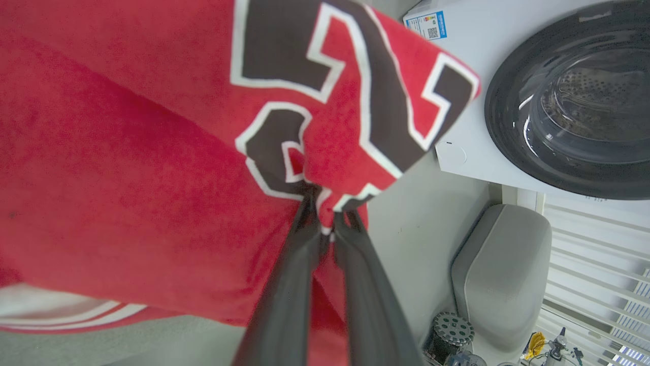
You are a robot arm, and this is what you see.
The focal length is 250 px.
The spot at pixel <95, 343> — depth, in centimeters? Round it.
Close to 13 cm.

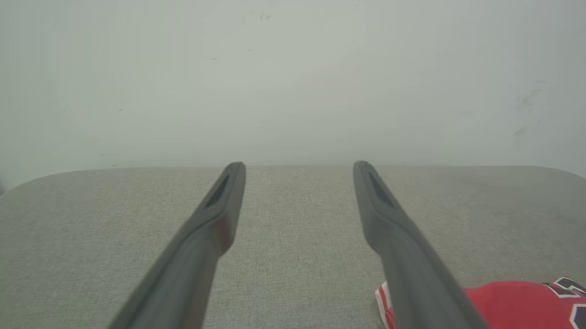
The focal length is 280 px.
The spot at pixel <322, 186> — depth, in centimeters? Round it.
Close to 43 cm.

